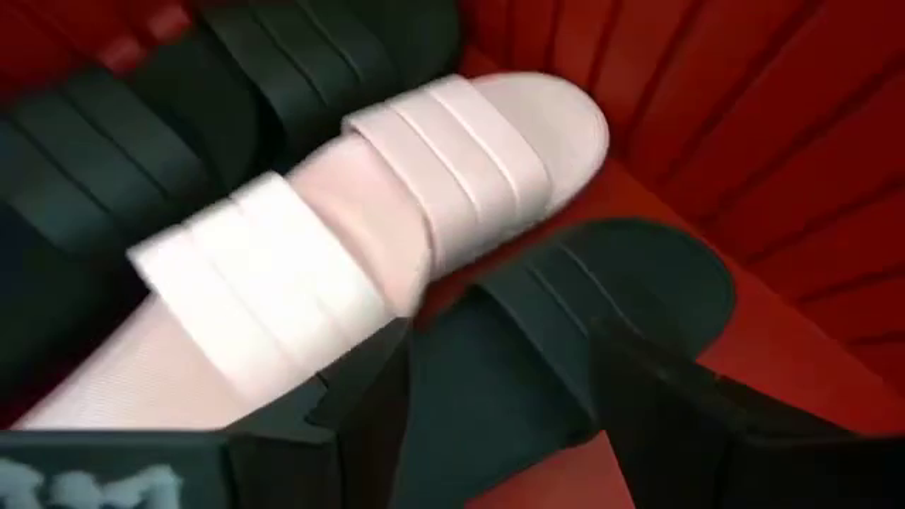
Should the camera pan left to bring the pink slide at [306, 260] to the centre of the shot? Yes.
Drawing a vertical divider line midway between the black slide at [504, 405] and the pink slide at [306, 260], which side of it is the pink slide at [306, 260] on, left or right? Left.
